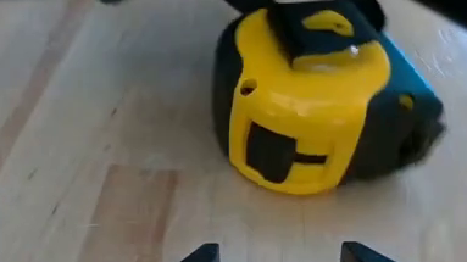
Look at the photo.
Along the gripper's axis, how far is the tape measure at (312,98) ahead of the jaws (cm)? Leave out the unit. 4.9
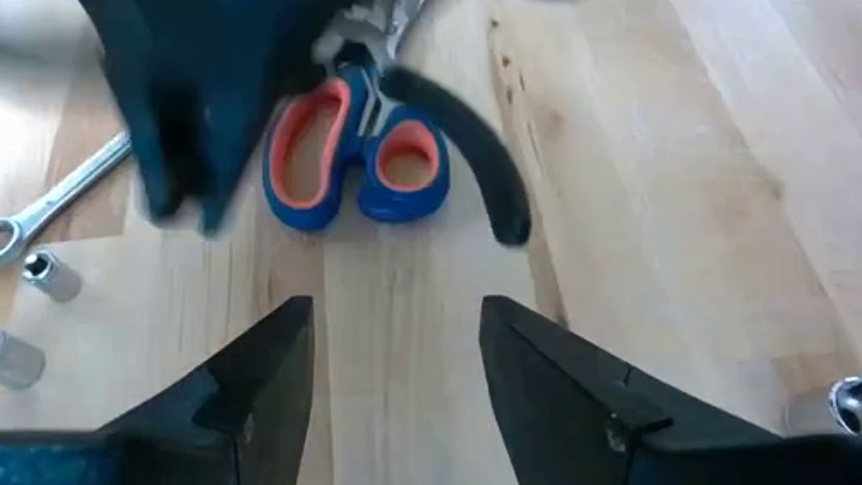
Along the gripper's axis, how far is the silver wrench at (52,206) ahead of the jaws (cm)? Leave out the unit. 13.7
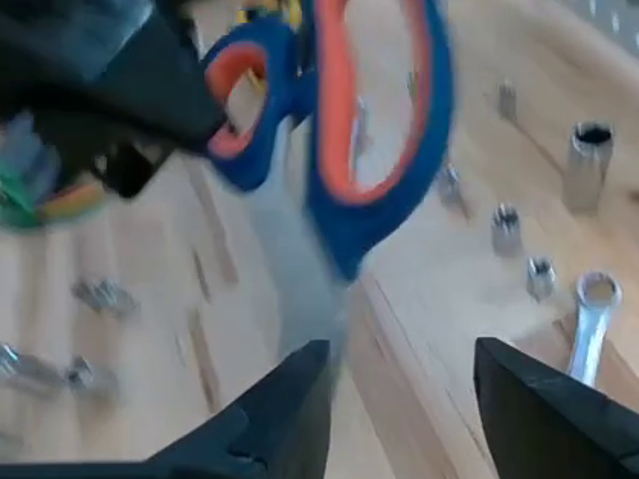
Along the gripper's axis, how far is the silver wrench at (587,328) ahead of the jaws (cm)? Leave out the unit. 13.8
